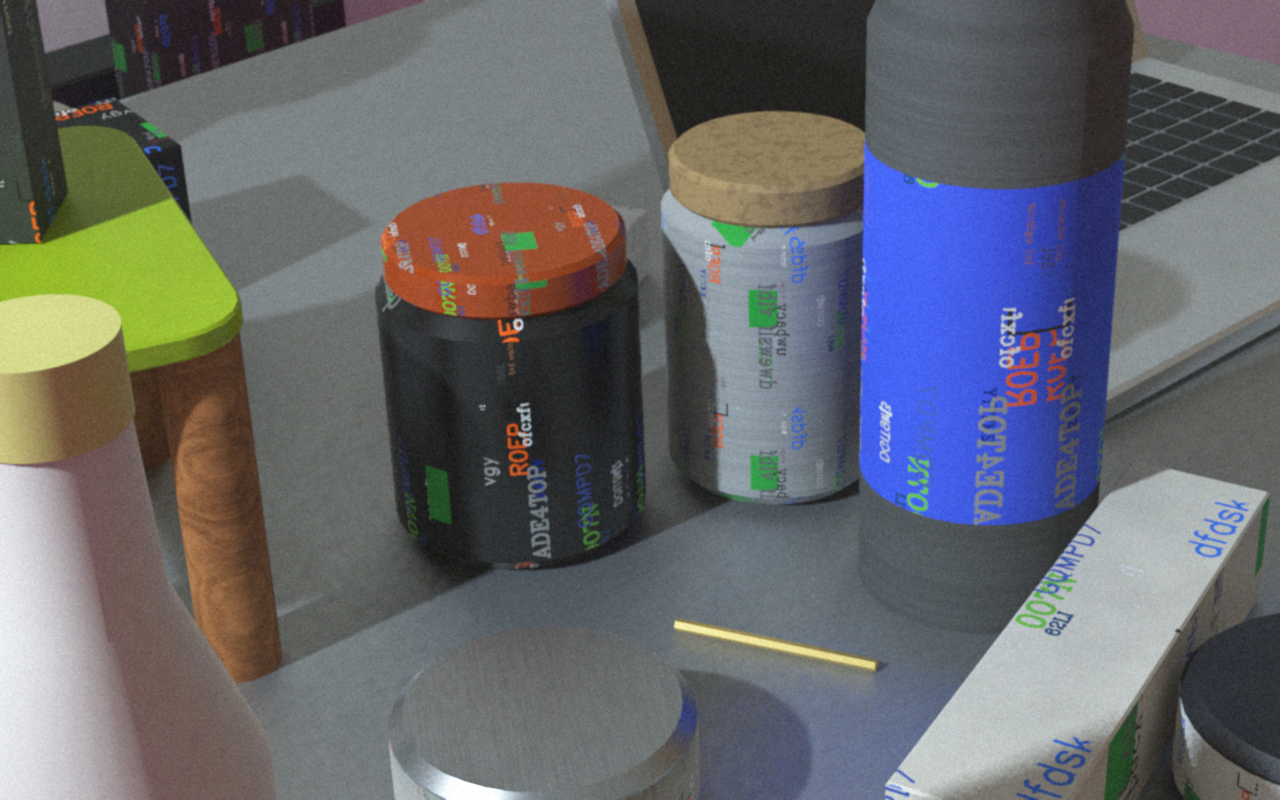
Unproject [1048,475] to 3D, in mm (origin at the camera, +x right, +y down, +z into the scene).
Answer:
(123, 23, 667)

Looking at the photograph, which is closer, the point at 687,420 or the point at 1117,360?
the point at 687,420

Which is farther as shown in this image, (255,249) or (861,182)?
(255,249)

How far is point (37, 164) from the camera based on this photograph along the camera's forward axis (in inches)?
26.57

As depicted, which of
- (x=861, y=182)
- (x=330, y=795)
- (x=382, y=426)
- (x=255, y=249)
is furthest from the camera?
(x=255, y=249)

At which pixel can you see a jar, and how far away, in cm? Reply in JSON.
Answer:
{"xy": [765, 305], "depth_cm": 72.2}

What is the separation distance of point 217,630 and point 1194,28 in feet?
9.041

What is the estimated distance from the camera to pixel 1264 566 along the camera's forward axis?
28.33 inches

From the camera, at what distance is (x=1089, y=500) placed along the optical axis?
2.254ft

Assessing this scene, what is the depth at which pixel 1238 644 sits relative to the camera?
0.621 meters

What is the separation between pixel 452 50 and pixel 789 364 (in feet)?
1.695

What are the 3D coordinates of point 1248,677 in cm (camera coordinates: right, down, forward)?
(16.7, 7.6, 60.7)

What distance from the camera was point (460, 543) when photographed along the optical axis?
28.58 inches

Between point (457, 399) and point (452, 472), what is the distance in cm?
2.8

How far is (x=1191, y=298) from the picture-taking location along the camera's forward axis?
869mm

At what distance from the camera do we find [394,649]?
0.694m

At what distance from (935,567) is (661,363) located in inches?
8.11

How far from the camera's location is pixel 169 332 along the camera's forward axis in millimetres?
619
